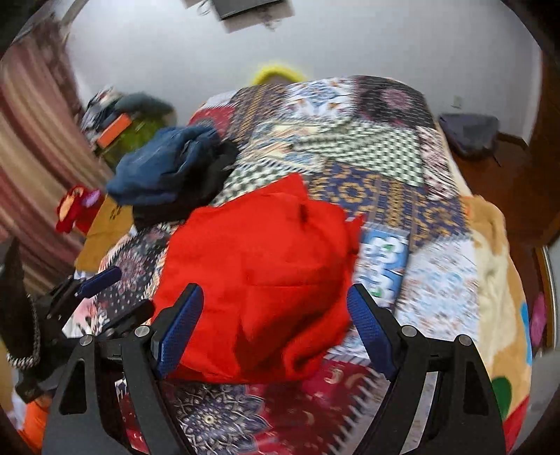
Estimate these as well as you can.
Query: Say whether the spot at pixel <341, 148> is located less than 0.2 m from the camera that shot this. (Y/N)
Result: N.
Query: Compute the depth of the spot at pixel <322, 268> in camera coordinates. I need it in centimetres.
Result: Around 20.7 cm.
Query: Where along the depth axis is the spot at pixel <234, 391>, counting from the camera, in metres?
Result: Around 0.181 m.
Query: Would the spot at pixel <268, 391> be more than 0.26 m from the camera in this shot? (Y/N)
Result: N.
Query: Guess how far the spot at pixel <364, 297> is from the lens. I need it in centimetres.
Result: Around 9.6 cm.
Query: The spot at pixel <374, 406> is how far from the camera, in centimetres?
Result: Around 12.1 cm.
